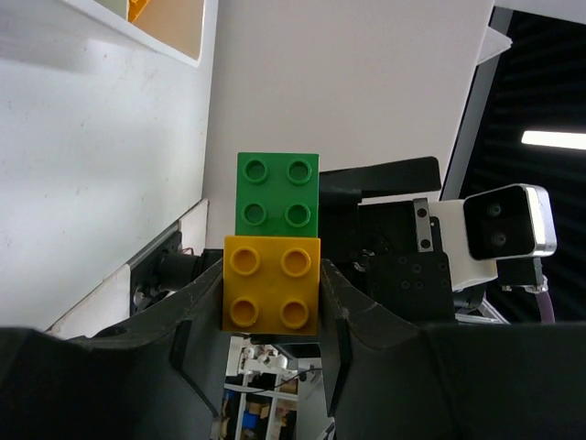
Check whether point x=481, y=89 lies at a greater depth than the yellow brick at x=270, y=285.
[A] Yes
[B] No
A
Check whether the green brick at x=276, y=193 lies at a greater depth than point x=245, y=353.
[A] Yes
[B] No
B
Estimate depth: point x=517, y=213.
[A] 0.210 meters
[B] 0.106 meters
A
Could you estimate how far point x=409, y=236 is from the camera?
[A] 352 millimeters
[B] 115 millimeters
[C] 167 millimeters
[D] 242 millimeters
D
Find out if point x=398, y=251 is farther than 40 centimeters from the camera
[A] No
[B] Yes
A
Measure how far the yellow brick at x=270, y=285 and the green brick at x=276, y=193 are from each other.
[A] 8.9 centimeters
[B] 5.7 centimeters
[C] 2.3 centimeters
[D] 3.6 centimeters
D
